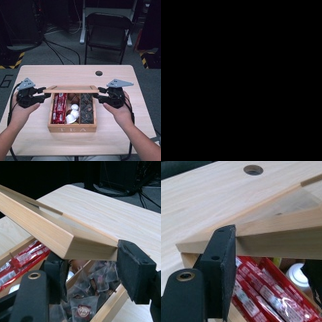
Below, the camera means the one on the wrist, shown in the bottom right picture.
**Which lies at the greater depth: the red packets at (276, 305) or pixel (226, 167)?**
Pixel (226, 167).

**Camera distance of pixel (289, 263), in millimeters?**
297 millimeters.

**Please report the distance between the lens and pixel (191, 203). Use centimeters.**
43.3 centimeters.

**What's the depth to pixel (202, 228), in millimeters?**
389 millimeters.

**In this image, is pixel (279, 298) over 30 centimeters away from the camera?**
No.

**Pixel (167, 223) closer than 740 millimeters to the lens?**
Yes.

